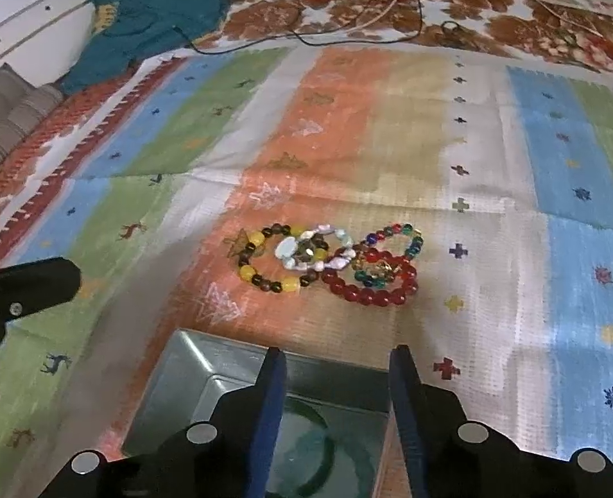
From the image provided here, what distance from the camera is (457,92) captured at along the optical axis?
0.502 meters

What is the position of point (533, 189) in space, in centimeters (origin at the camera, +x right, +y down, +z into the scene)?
(23.4, -6.4, 35.8)

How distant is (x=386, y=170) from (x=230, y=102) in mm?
283

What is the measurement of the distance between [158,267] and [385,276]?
8.14 inches

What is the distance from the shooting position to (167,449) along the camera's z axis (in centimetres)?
7.3

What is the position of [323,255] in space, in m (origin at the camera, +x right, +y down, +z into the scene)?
(0.015, 0.006, 0.341)

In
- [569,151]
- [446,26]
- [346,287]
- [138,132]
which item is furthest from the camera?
[446,26]

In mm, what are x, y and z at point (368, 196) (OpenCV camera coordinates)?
(60, -51, 381)

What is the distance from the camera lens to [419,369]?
256 mm

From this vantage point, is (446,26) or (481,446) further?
(446,26)

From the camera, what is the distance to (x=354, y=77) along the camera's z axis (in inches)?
21.77

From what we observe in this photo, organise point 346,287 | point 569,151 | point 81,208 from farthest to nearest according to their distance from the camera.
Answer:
point 81,208 → point 569,151 → point 346,287

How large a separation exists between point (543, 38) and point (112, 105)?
0.857m

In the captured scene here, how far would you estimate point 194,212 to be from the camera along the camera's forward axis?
398 millimetres

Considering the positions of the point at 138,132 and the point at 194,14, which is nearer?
the point at 138,132

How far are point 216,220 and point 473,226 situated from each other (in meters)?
0.246

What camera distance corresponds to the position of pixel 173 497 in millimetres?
60

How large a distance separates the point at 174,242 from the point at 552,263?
349 millimetres

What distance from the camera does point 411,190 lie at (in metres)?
0.377

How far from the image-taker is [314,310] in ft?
1.014

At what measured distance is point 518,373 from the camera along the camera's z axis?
0.790 ft

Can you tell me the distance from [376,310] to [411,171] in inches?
6.75

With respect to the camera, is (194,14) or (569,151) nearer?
(569,151)
